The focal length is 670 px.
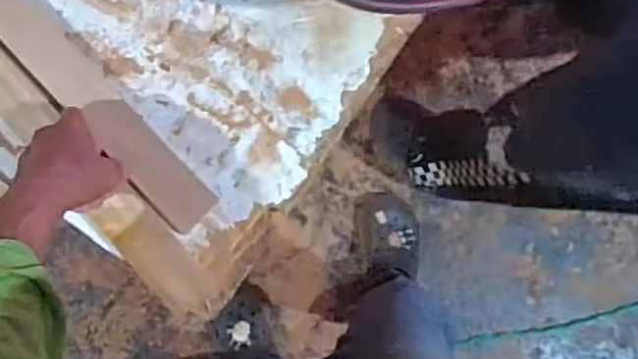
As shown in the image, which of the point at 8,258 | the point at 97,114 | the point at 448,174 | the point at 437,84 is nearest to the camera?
the point at 8,258

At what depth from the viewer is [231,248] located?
2.113 ft

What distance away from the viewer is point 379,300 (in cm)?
94.0

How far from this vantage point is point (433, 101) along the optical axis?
1.54m

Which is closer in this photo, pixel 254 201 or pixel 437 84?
pixel 254 201

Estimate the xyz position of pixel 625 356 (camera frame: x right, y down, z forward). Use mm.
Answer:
(595, 351, 1512)

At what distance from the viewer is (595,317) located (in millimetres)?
1512

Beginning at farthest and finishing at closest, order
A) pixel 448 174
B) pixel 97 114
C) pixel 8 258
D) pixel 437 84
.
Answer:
1. pixel 437 84
2. pixel 448 174
3. pixel 97 114
4. pixel 8 258

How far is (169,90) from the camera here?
653mm

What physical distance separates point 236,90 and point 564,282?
106.3 cm

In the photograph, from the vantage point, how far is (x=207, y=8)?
665mm

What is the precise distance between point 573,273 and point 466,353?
277 mm

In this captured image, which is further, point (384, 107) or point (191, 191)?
point (384, 107)

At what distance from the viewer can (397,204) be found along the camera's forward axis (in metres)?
1.49

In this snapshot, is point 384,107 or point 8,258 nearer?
point 8,258

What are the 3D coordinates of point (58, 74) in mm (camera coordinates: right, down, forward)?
(-261, -106, 630)

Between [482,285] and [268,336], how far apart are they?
453mm

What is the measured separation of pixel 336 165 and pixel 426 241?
243mm

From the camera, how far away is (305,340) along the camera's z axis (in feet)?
4.79

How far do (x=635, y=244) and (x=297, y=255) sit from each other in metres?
0.68

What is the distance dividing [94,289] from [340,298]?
532 millimetres

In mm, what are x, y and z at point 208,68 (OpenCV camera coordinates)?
(-112, -112, 659)

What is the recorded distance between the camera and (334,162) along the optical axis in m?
1.49
